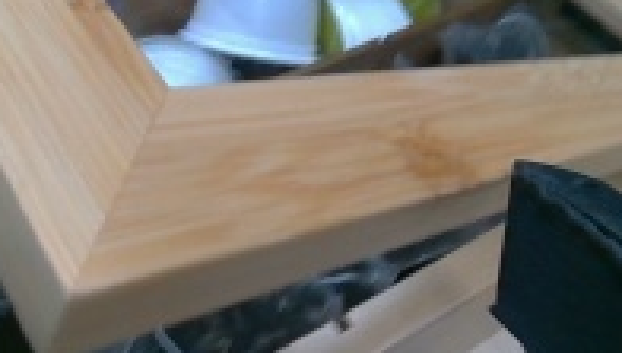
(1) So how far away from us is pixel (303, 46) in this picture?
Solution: Looks like 23.3 centimetres.
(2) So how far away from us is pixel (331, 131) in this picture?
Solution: Looks like 9.9 centimetres.
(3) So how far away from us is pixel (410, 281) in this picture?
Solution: Looks like 16.6 centimetres.
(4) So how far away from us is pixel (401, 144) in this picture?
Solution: Looks like 10.6 centimetres.
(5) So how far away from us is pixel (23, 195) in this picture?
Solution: Looks like 7.1 centimetres.
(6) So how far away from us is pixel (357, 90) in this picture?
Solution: Looks like 11.5 centimetres.
